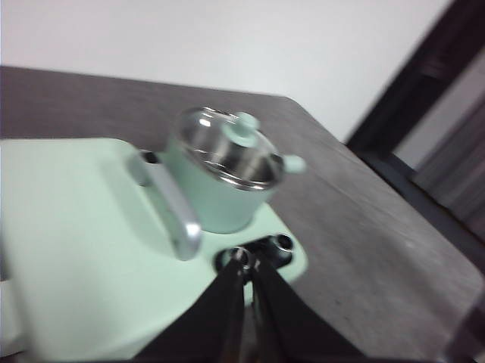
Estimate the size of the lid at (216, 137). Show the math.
Real span ≈ 15.6 cm
Edges: (179, 118), (283, 172)
Span in the image = √((283 − 179)² + (172 − 118)²) = 117 px
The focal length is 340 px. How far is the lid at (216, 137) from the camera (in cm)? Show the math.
Depth = focal length × real span / span in the image = 340 × 15.6 / 117 = 45.3 cm
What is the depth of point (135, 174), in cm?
39.4
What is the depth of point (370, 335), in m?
0.51
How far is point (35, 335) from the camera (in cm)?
24.8
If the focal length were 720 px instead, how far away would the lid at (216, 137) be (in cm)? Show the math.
Depth = focal length × real span / span in the image = 720 × 15.6 / 117 = 96.0 cm
